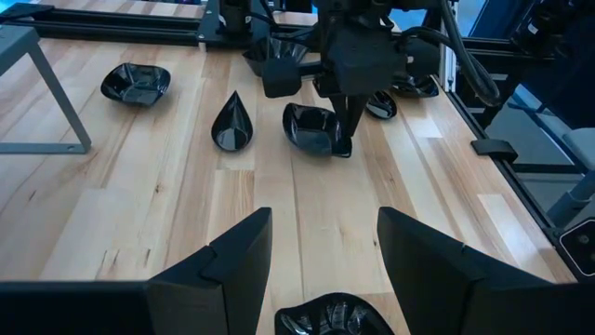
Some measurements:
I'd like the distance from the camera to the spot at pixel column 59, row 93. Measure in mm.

~290 millimeters.

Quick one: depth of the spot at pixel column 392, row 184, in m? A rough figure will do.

~0.36 meters.

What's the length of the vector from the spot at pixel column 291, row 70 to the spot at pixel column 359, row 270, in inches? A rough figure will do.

~8 inches.

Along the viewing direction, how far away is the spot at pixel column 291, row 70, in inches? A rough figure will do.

~12 inches.

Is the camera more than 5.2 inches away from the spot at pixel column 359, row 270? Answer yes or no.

Yes.

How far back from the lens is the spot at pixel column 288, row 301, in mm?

~256 millimeters.

